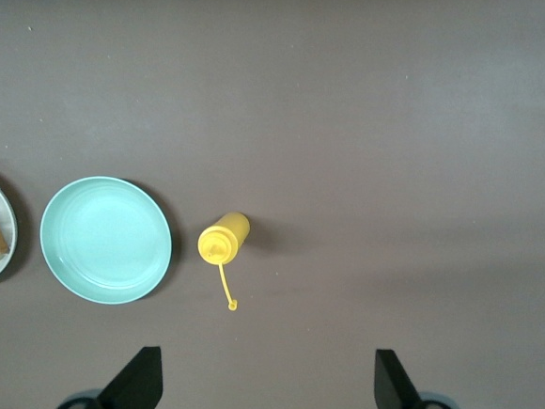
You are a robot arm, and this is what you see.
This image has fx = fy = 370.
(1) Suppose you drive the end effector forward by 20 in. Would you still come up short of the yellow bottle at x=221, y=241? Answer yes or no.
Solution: No.
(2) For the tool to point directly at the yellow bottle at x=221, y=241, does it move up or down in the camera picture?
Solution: Up.
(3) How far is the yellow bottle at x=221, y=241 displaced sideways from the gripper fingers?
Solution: Left by 2.8 in.
